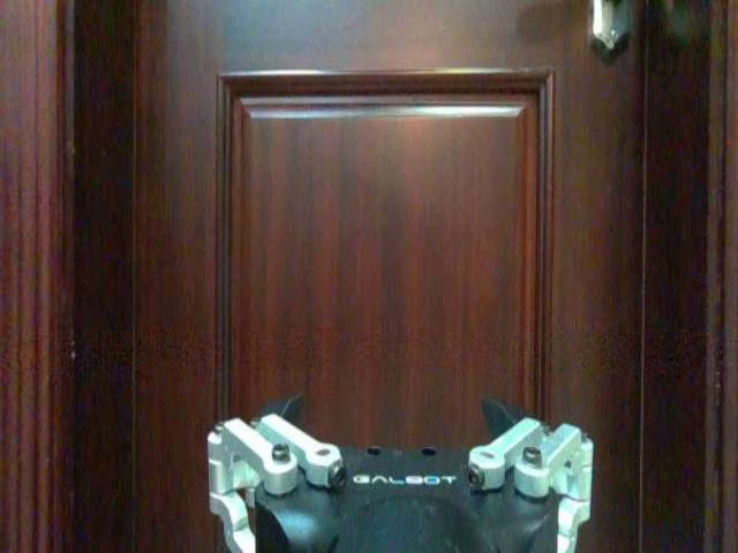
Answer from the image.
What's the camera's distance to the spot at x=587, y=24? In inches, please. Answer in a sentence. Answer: It's 19 in away.
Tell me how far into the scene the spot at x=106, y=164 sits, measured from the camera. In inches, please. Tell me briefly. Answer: 18 in from the camera.
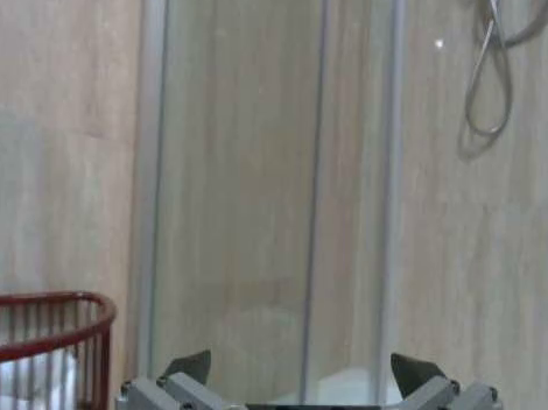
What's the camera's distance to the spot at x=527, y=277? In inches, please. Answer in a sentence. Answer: It's 39 in away.
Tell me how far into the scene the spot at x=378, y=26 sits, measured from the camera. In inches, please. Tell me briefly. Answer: 53 in from the camera.
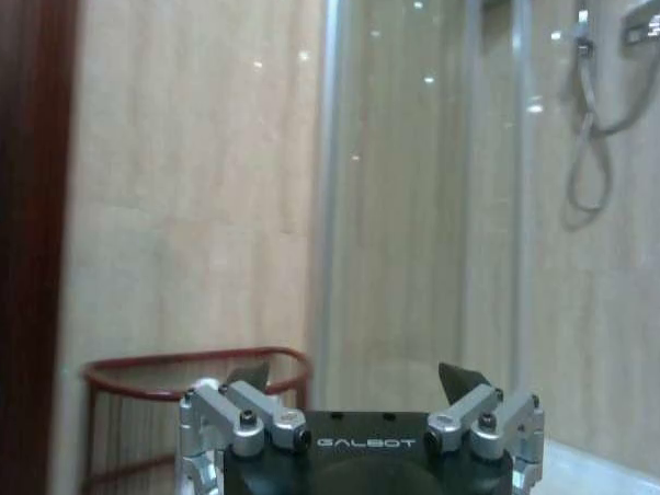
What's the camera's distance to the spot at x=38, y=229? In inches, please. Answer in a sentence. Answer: It's 22 in away.
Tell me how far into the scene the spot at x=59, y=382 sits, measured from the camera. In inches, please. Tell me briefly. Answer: 22 in from the camera.
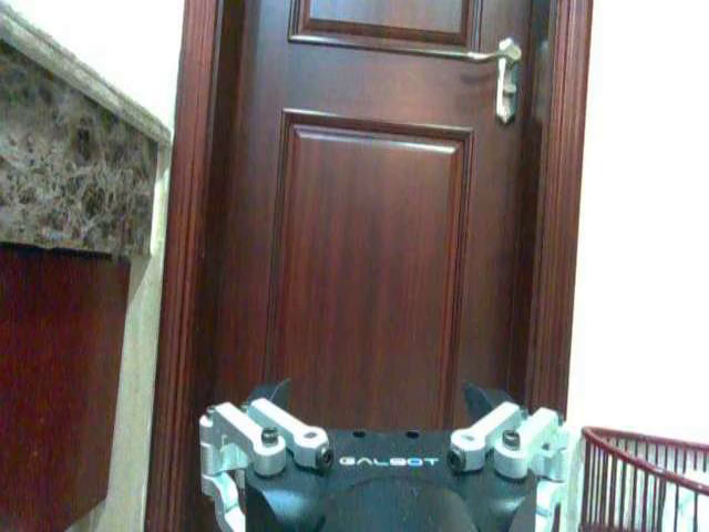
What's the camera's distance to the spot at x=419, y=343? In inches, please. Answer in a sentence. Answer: It's 32 in away.
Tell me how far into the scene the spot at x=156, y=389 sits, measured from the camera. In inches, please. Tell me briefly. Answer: 29 in from the camera.
